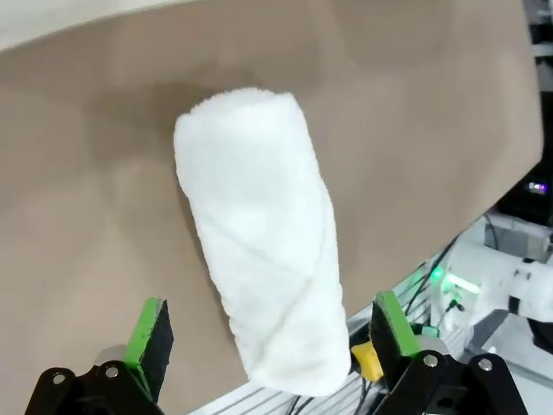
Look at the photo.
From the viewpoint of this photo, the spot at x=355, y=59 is 12 inches away.
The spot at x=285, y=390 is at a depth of 10 inches.
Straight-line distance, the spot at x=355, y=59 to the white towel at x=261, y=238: 8 inches.
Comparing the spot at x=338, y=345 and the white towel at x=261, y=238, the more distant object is the spot at x=338, y=345.
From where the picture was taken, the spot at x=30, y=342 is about 8 inches away.
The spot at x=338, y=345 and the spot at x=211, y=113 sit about 7 inches from each other.
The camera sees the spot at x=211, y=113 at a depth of 8 inches.
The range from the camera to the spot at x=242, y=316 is 9 inches.
